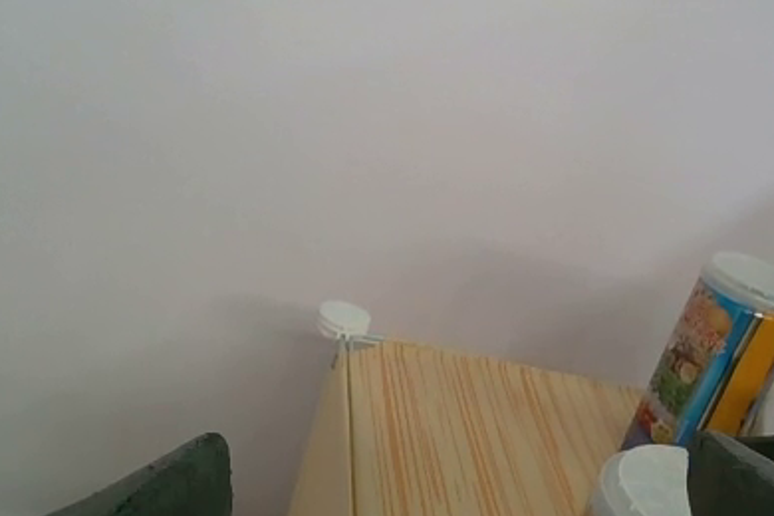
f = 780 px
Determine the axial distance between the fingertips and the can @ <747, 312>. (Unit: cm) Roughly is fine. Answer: 22 cm
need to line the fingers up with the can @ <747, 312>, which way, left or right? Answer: Right
